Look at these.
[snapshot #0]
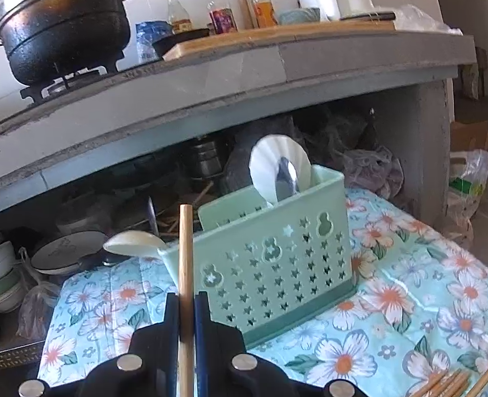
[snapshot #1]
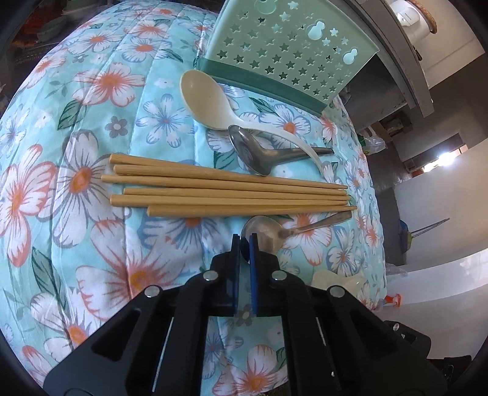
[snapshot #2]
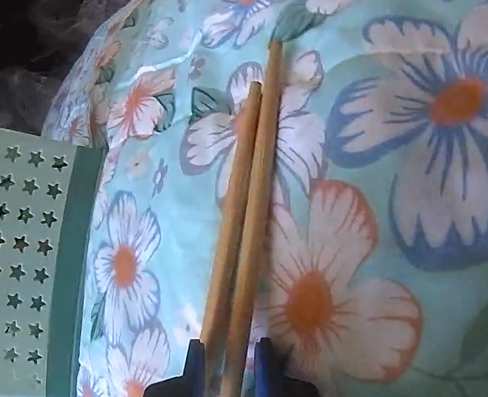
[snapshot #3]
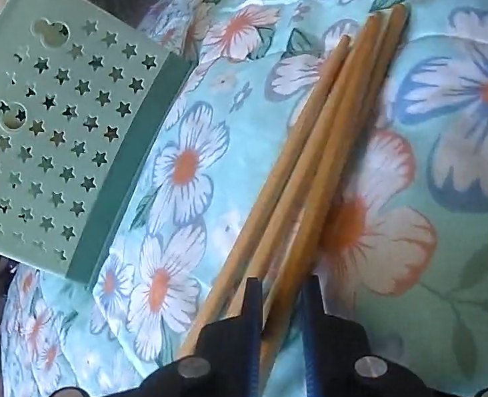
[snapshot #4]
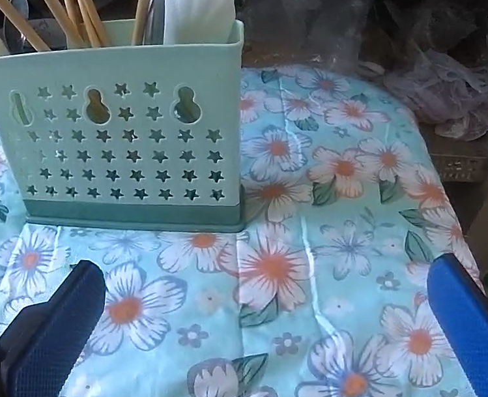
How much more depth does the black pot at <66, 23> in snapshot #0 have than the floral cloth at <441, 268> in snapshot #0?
3.4 inches
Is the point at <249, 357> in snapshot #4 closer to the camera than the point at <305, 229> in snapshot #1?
Nope
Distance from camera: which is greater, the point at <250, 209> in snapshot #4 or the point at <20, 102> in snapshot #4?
The point at <250, 209> in snapshot #4
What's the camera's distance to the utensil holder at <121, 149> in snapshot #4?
10.0 inches
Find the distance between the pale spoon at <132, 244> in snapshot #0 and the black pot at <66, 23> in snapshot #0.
17.6 inches
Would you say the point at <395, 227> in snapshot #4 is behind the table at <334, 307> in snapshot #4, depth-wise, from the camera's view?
Yep
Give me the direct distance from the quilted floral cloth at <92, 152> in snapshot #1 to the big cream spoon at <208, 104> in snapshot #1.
3.8 inches
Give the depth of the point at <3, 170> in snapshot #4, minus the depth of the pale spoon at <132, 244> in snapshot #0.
3.3 inches
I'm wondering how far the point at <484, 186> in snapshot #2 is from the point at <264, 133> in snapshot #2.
2.9 inches
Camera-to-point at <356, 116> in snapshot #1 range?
23.8 inches
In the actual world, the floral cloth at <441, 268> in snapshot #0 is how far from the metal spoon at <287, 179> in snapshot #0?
9.5 inches
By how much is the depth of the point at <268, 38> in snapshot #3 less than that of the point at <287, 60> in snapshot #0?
7.9 inches
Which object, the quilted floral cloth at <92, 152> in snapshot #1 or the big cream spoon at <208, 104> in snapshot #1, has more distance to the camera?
The big cream spoon
